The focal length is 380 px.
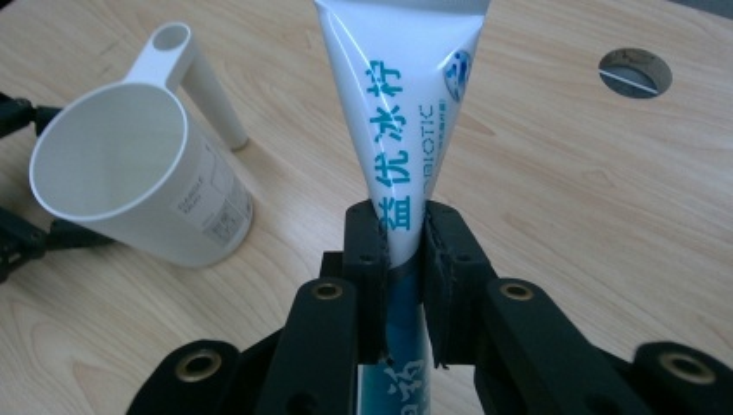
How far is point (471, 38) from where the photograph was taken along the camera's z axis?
80 mm

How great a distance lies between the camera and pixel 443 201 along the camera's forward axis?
0.251 meters

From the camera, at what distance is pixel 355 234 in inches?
3.40

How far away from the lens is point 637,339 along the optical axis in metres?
0.207

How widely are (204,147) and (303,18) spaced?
0.673 feet

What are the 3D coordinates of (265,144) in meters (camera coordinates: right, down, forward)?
(-0.076, -0.047, 0.284)

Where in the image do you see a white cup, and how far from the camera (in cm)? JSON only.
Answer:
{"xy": [139, 178], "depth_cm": 22.9}

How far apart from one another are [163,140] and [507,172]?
0.717ft

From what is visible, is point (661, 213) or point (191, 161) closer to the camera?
point (191, 161)

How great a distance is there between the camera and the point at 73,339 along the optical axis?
0.236 meters

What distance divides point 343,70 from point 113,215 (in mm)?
131

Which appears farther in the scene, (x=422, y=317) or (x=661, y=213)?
(x=661, y=213)

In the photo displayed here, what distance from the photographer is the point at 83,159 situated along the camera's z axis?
19.8cm

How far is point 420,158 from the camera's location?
8.5 centimetres

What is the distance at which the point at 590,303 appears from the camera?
0.710 feet

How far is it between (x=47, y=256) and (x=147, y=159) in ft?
0.382

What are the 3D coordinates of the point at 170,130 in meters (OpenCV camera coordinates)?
(-0.111, -0.043, 0.212)

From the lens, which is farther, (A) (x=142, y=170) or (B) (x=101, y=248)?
(B) (x=101, y=248)
